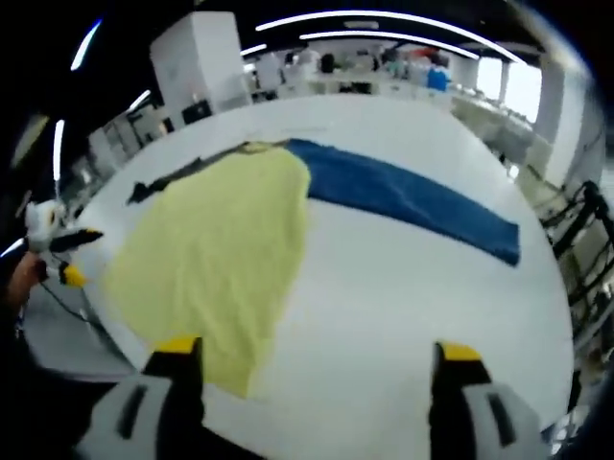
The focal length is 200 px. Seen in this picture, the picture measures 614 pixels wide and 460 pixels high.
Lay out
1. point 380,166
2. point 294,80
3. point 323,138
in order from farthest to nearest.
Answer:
point 294,80, point 323,138, point 380,166

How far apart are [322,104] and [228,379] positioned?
815 millimetres

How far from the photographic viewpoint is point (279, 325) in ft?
0.486

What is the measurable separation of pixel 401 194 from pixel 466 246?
0.099 m

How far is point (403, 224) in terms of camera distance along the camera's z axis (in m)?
0.190

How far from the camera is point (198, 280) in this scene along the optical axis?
0.183 metres

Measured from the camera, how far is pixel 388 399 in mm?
103

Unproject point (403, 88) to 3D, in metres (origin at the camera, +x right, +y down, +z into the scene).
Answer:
(0.954, -1.686, 1.496)

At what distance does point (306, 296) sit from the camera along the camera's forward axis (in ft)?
0.529

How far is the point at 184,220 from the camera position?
0.814 ft

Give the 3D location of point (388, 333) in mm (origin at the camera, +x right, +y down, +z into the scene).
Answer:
(55, 65, 132)

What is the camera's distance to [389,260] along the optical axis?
16.9 cm

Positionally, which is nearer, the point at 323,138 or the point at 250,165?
the point at 250,165

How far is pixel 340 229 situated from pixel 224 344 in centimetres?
15.0

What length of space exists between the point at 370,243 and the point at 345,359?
105 mm

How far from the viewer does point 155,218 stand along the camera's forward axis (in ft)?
0.901

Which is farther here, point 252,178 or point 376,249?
point 252,178

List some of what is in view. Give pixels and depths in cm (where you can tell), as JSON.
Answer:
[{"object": "blue sleeve", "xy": [413, 201], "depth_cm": 21.0}, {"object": "black stand", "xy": [592, 202]}]
